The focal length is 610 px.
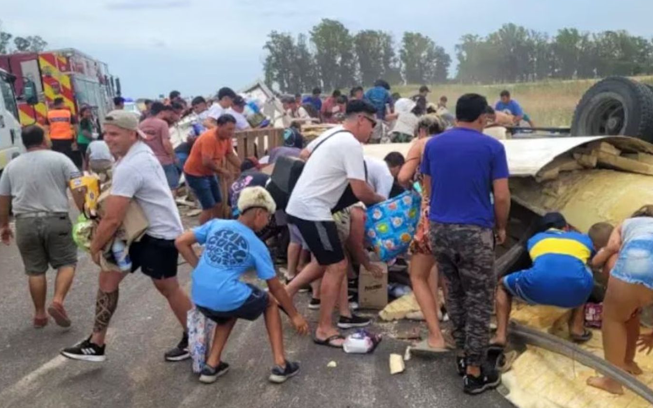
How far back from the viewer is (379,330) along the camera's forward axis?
4817mm

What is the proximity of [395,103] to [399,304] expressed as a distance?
8419 millimetres

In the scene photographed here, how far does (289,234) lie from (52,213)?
2.40 m

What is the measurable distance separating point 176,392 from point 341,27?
2305 inches

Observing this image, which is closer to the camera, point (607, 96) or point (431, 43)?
point (607, 96)

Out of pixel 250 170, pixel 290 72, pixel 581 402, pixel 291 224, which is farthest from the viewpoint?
pixel 290 72

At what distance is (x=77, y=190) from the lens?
4.51m

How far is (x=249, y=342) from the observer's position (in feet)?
15.1

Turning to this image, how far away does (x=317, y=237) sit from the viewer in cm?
436

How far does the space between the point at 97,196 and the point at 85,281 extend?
2473 millimetres

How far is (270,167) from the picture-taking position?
24.6 ft

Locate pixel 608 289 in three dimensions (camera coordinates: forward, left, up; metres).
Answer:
(3.51, -1.60, -0.48)

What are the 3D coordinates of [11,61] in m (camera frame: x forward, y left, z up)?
(16.23, 8.43, 3.81)

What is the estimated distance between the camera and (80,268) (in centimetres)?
675

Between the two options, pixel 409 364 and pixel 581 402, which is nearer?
pixel 581 402

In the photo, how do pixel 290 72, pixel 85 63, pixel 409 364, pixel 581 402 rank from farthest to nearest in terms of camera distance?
pixel 290 72
pixel 85 63
pixel 409 364
pixel 581 402

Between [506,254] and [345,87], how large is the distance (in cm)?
4755

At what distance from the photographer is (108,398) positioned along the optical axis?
3.76 m

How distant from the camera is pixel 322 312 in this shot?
4.55 metres

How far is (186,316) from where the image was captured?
4236 millimetres

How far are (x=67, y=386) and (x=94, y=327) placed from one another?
406mm

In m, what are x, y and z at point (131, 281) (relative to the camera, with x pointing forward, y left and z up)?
(6.23, 1.99, -0.79)

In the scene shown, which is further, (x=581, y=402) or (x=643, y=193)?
(x=643, y=193)
